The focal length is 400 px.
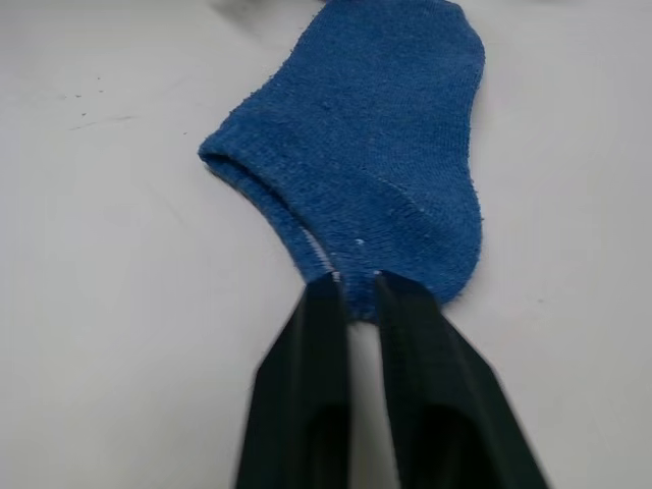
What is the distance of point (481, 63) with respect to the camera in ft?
0.531

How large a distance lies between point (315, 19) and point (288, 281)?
0.370 feet

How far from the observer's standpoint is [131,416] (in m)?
0.088

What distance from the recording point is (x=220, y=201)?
11.7 centimetres

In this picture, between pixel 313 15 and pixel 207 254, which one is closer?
pixel 207 254

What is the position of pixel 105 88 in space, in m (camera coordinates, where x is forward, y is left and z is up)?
(0.140, 0.078, 0.055)

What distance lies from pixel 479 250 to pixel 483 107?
0.240ft

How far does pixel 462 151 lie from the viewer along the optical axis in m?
0.136

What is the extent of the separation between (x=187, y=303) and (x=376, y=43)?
0.122m

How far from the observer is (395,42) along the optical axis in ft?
0.521

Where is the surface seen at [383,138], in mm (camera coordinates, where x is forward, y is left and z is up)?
(129, -19, 34)

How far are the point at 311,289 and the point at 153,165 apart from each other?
70 millimetres

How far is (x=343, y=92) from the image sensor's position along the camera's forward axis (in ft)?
0.453

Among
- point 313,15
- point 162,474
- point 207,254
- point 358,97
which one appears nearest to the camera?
point 162,474

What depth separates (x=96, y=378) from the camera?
0.092 m

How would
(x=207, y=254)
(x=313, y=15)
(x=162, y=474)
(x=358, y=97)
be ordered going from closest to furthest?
(x=162, y=474), (x=207, y=254), (x=358, y=97), (x=313, y=15)

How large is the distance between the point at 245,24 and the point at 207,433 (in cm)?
15.7

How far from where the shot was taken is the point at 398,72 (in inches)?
5.91

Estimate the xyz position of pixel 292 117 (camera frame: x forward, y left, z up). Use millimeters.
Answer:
(126, 10, 39)

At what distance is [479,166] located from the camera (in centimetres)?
13.9

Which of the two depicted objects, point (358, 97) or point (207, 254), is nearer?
point (207, 254)

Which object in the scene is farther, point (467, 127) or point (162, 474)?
point (467, 127)

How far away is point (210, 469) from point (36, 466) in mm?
36
